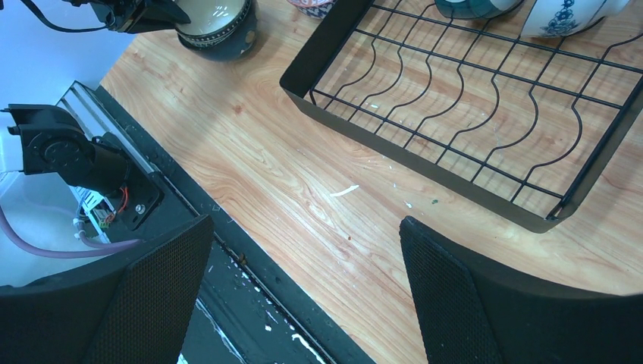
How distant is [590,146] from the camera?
28.4 cm

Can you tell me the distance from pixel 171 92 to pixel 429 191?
439 millimetres

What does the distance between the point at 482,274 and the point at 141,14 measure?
0.456 metres

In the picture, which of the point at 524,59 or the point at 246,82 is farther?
the point at 246,82

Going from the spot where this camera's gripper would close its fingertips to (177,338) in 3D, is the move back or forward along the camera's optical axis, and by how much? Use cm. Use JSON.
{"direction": "back", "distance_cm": 3.5}

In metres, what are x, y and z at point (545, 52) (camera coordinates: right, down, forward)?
(0.225, -0.127, 0.321)

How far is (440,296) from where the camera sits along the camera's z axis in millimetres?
100

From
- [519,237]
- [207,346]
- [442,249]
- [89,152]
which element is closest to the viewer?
[442,249]

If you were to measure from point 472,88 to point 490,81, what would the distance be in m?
0.019

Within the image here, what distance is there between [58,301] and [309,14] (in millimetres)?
440

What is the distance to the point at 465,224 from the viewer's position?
12.02 inches

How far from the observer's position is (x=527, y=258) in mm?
278

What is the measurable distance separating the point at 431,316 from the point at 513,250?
22.2 cm

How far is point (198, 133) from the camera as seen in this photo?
0.481 metres

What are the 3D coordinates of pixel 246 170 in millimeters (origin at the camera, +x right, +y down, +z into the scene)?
(-93, -13, 425)

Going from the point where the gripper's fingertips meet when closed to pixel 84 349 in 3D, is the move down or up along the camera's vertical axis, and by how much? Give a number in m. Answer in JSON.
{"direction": "down", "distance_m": 0.017}

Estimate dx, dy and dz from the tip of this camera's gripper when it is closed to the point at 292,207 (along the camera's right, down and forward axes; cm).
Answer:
(-2.5, 1.2, 23.3)

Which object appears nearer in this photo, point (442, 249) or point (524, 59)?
point (442, 249)

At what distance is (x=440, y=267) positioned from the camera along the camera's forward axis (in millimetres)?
100

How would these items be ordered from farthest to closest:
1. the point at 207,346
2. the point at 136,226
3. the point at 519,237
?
the point at 136,226, the point at 207,346, the point at 519,237

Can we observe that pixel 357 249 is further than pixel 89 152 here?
No

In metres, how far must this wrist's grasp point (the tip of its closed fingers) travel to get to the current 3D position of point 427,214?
0.206

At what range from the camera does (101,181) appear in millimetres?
453

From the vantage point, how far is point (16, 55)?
58.2 centimetres

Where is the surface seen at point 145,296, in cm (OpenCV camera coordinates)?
(-4.9, 3.3, 9.2)

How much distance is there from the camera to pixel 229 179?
0.431m

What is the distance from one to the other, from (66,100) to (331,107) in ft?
1.948
